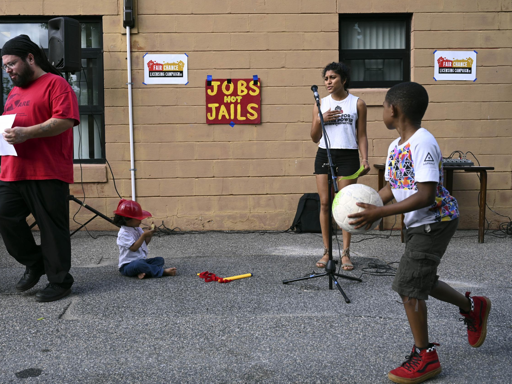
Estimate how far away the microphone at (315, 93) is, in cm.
396.1
